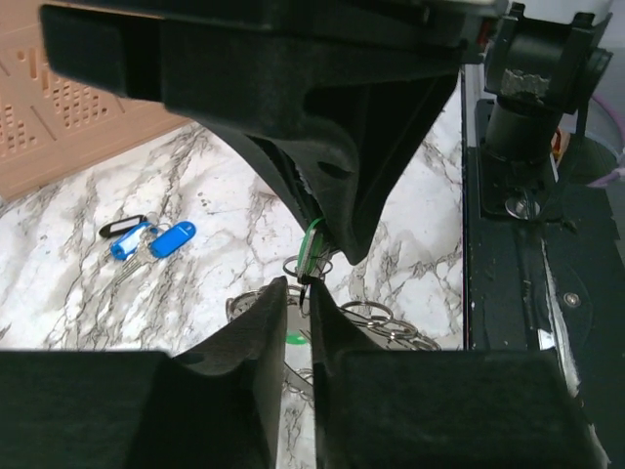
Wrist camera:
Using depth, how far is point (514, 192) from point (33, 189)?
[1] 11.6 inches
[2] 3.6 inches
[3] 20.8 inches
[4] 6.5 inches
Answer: [3] 20.8 inches
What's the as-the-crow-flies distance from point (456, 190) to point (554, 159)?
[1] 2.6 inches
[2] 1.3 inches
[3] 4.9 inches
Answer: [3] 4.9 inches
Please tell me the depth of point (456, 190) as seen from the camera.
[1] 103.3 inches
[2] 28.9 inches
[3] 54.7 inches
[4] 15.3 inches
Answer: [4] 15.3 inches
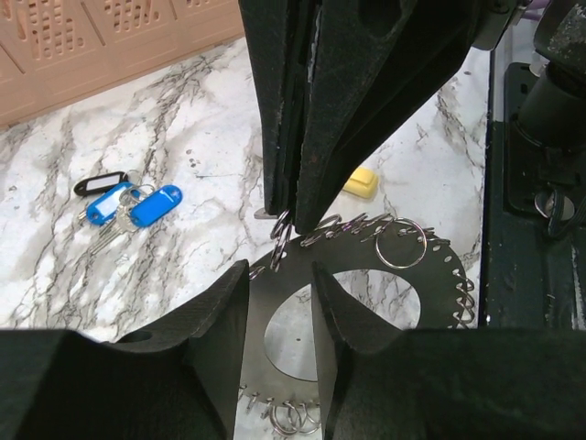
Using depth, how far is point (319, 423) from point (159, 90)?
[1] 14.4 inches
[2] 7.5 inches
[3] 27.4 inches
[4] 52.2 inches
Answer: [1] 14.4 inches
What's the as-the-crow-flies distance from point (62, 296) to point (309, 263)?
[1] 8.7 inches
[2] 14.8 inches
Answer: [1] 8.7 inches
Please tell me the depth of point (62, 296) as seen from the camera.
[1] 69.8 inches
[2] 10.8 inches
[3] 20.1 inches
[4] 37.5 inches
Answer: [2] 10.8 inches
